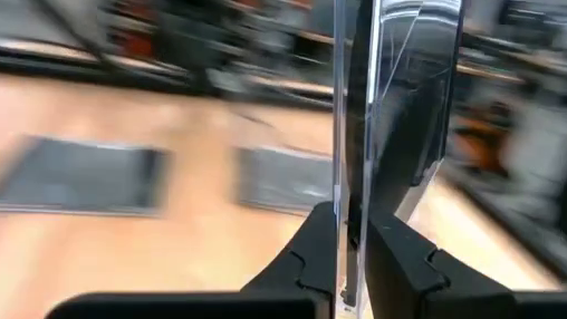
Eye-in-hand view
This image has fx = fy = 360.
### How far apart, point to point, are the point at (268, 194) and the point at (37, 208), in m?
0.220 m

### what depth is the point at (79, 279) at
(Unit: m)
0.280 m

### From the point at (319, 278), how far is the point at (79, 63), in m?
0.674 m

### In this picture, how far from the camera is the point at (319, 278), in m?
0.062 m

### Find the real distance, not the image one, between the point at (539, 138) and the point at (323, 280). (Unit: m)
3.608 m

